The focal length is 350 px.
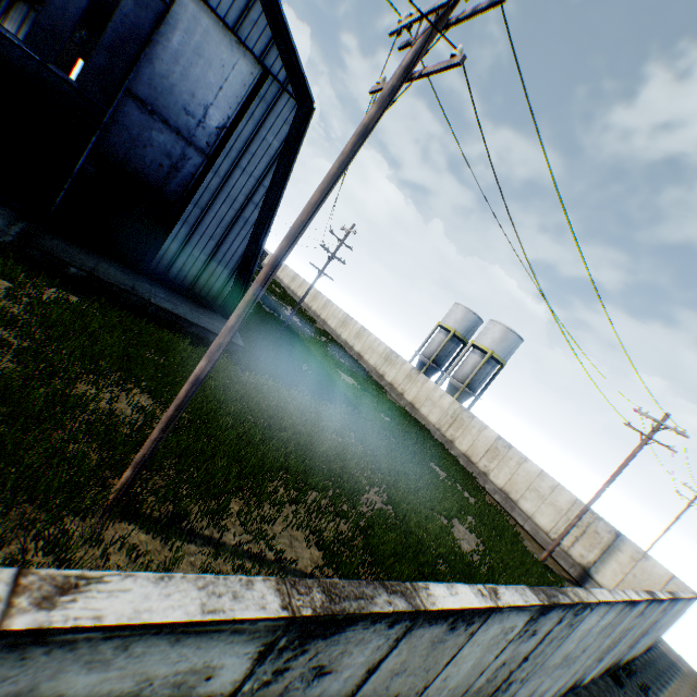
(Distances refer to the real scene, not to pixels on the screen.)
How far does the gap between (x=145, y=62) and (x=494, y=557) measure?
2376 cm

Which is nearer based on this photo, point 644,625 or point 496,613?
point 496,613

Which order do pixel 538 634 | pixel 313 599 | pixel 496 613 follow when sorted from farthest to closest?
pixel 538 634 → pixel 496 613 → pixel 313 599

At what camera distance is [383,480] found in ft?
46.7

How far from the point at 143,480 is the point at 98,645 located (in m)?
6.25

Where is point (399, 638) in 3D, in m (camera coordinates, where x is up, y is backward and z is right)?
(-2.15, -2.59, 0.38)

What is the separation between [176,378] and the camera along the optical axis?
10.9m

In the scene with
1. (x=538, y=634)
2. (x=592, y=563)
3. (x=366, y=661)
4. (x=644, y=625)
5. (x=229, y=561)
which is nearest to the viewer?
(x=366, y=661)

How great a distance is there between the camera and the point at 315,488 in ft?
34.6

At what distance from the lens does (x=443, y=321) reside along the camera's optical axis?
4197 cm

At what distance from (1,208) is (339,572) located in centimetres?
1656

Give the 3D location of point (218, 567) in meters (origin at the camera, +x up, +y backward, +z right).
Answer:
(-3.99, -6.34, -2.37)

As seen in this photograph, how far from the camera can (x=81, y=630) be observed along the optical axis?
125 centimetres

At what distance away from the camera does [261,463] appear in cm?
975

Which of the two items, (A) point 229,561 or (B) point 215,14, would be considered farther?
(B) point 215,14

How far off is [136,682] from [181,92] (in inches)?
722

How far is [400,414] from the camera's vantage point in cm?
2888

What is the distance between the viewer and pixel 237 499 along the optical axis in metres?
8.23

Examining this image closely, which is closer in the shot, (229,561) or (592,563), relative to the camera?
(229,561)

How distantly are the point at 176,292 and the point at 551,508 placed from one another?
2500 centimetres

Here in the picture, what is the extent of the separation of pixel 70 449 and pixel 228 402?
5204 mm

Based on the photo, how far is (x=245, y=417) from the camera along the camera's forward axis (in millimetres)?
11391

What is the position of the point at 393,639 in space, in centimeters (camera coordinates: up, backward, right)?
(-213, -255, 33)
